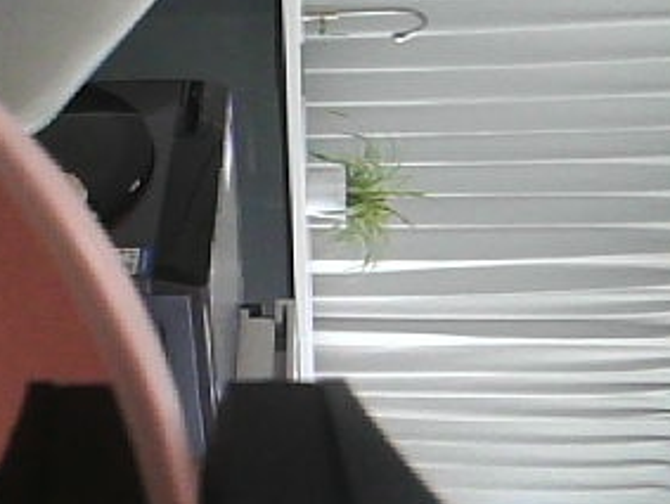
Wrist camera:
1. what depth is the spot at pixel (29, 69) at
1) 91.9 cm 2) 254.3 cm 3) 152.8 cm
1
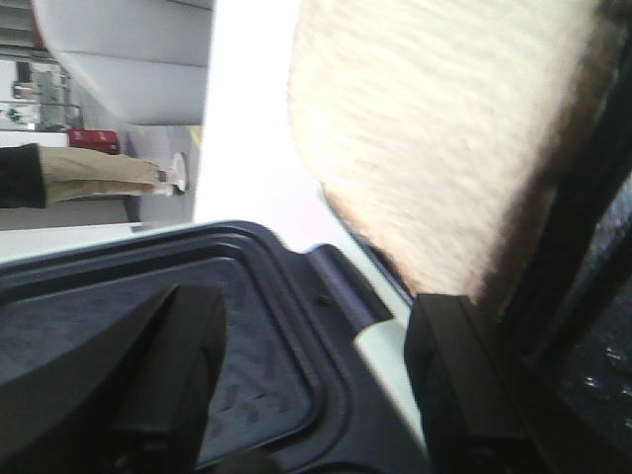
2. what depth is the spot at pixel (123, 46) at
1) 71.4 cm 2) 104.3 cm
2
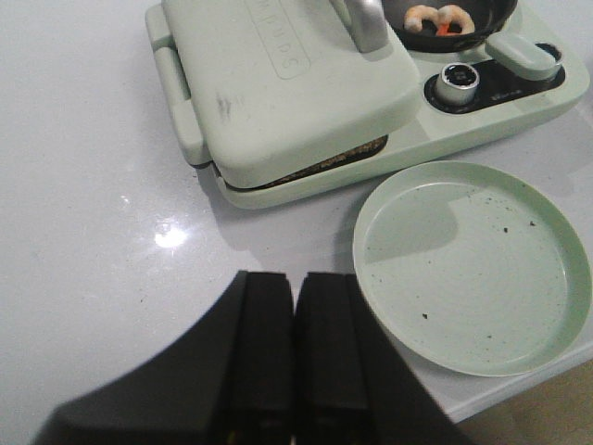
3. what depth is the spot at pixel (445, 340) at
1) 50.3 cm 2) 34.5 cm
2
